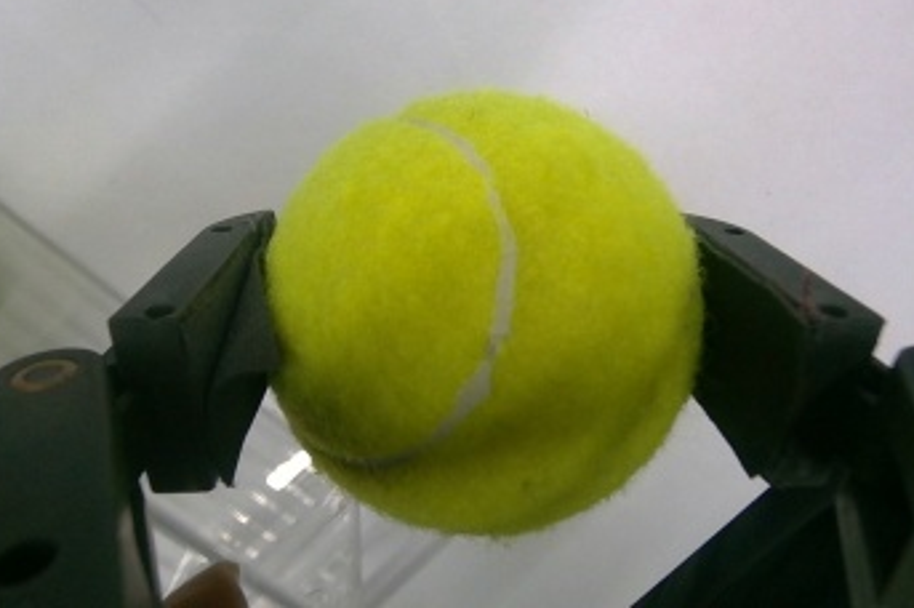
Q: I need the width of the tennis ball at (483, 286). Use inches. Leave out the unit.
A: 2.5
